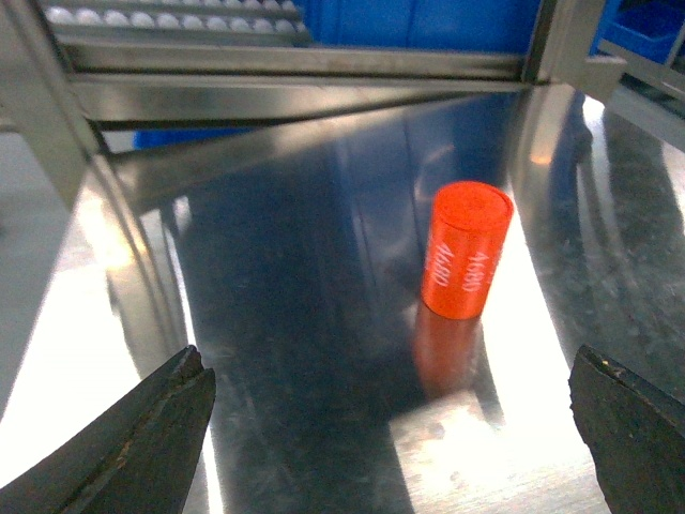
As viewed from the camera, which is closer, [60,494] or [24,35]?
[60,494]

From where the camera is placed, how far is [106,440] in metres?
0.068

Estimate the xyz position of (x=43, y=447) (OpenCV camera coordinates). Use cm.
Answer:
(-17.2, 10.2, 24.0)

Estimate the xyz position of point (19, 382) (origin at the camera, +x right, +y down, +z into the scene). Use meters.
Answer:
(-0.209, 0.074, 0.271)

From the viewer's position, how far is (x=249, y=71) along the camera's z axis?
52.0 centimetres

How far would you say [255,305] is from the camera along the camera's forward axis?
0.312m

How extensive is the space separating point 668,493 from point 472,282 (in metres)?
0.198

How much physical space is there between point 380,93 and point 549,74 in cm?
23.8

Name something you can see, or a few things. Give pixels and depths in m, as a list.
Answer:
- capacitor [466,250]: 0.248 m

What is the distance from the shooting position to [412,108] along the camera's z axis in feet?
1.793

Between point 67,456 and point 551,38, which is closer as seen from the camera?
point 67,456

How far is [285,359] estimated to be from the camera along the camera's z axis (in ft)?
0.906

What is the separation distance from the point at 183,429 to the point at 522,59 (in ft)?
2.206

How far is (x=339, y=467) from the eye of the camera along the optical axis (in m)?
0.225

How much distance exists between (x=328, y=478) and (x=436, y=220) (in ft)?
0.505

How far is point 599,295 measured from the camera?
312 mm

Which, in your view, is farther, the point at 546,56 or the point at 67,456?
the point at 546,56

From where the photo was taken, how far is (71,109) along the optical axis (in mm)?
451
